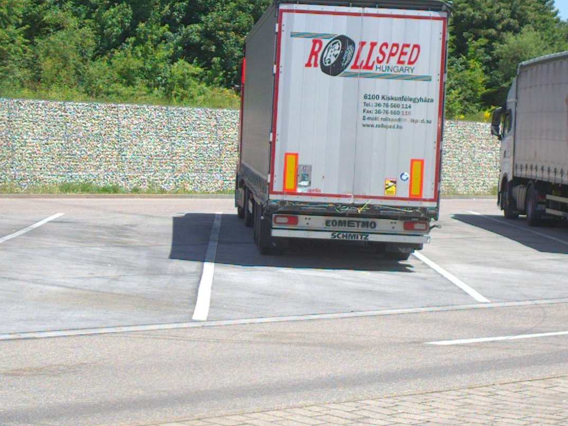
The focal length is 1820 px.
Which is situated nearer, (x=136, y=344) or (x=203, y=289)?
(x=136, y=344)

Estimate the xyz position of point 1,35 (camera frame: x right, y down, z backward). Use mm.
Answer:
(-8207, -5129, -52531)

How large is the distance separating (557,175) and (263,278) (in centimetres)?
1832

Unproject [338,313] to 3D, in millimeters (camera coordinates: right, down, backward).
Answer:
(613, 1111, -20299)

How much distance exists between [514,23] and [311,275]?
4676cm

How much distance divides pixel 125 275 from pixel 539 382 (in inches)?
495

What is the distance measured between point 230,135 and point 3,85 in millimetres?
7857

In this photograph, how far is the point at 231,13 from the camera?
5946cm

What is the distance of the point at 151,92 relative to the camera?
56.6 meters

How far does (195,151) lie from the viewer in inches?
2156

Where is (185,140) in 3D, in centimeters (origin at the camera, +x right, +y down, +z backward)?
(-295, -216, -5445)

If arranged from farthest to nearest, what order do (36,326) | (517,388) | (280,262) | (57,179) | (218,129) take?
1. (218,129)
2. (57,179)
3. (280,262)
4. (36,326)
5. (517,388)

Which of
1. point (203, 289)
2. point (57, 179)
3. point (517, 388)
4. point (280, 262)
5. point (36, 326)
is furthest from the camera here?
point (57, 179)

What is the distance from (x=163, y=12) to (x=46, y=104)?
7.79 meters

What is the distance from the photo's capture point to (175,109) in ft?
178

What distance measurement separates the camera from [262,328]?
18.3 metres

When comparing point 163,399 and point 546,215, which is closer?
point 163,399

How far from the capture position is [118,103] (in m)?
52.7

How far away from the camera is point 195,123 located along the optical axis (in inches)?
2164

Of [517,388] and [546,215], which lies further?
[546,215]

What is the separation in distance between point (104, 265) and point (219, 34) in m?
34.9

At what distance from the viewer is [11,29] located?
2070 inches

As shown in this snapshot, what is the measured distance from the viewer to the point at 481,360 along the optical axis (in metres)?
14.9
